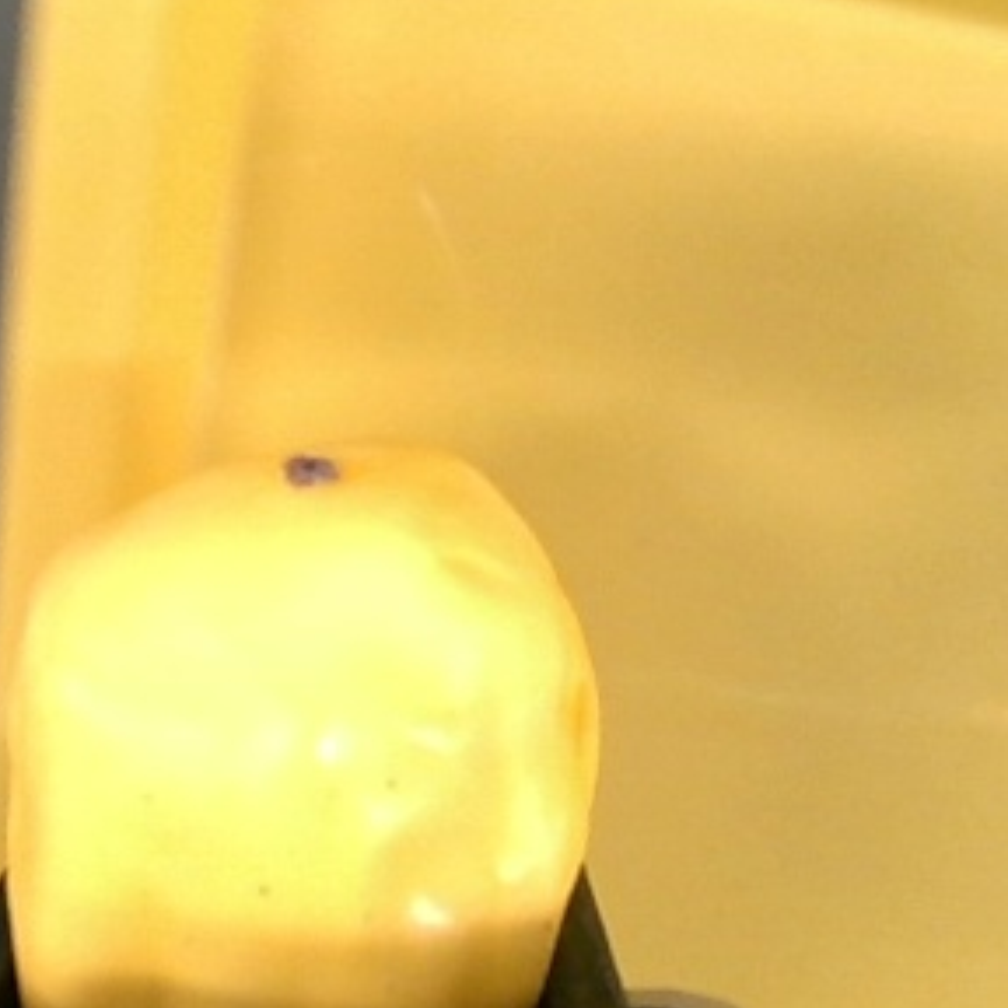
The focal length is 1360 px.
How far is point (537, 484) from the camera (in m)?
0.20
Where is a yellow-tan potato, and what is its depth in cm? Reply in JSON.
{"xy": [302, 831], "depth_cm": 11.5}
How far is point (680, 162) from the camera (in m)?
0.19
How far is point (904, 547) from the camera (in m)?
0.21
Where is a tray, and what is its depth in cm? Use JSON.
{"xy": [936, 390], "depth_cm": 20.1}
